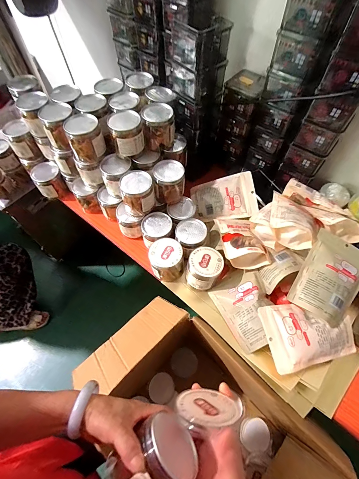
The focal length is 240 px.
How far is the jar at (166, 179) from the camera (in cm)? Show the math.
Edge pixels: (168, 159), (168, 205)
Physical span ≈ 12.2 cm
Span in the image = 205 - 159 = 46 px
Depth = focal length * physical span / span in the image = 240 * 12.2 / 46 = 63.7 cm
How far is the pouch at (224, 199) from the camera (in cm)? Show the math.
Edge pixels: (190, 198), (254, 184)
Physical span ≈ 19.0 cm
Span in the image = sqrt((254 - 190)^2 + (198 - 184)^2) = 66 px
Depth = focal length * physical span / span in the image = 240 * 19.0 / 66 = 69.1 cm
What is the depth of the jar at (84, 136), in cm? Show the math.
Edge pixels: (77, 114), (96, 163)
Physical span ≈ 13.4 cm
Span in the image = sqrt((96 - 77)^2 + (163 - 114)^2) = 53 px
Depth = focal length * physical span / span in the image = 240 * 13.4 / 53 = 60.7 cm
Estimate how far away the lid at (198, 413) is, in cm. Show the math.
Edge pixels: (175, 401), (242, 416)
Physical span ≈ 9.1 cm
Span in the image = sqrt((242 - 175)^2 + (416 - 401)^2) = 69 px
Depth = focal length * physical span / span in the image = 240 * 9.1 / 69 = 31.7 cm
